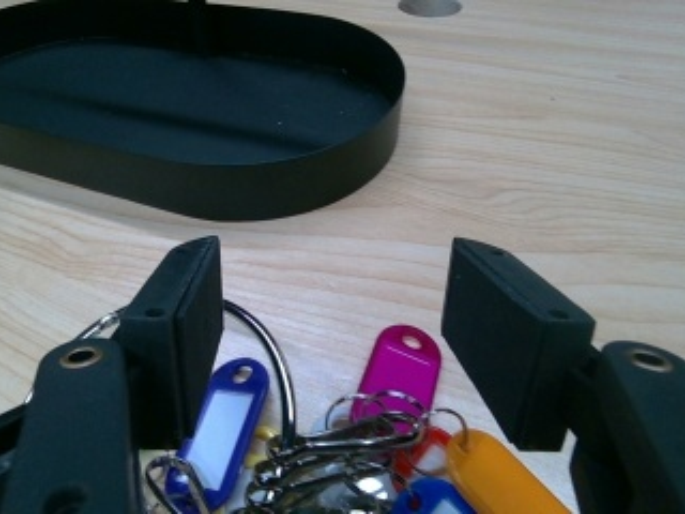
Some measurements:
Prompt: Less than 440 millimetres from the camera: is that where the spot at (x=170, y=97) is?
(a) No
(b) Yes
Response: b

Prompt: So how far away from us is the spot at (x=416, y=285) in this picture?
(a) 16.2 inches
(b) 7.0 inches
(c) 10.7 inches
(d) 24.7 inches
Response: b

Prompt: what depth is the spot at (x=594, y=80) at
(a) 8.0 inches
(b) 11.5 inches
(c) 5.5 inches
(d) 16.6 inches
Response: b

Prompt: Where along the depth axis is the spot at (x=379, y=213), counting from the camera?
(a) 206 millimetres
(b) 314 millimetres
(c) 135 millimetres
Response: a

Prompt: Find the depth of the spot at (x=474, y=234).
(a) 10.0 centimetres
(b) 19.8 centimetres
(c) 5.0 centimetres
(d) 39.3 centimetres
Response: b

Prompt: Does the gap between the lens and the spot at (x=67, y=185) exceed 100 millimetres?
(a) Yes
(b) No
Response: a

